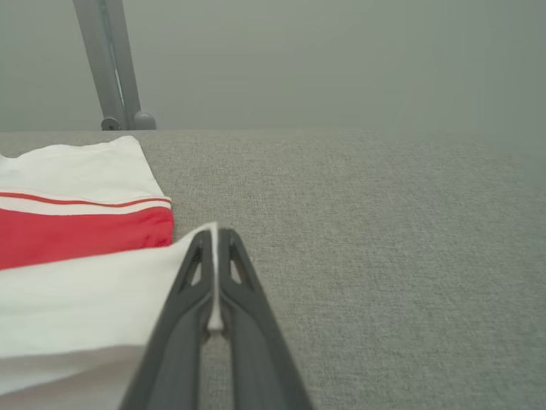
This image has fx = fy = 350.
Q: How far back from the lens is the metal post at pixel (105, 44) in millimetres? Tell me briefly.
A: About 506 millimeters from the camera.
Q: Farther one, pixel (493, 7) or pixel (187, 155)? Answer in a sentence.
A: The farther one is pixel (493, 7).
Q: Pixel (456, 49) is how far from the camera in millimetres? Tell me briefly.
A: Looks like 552 millimeters.
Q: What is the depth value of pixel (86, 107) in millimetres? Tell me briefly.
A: Looks like 564 millimeters.
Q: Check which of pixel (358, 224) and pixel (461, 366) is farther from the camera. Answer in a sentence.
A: Pixel (358, 224) is further.
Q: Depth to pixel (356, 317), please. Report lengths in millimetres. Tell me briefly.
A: 183 millimeters.
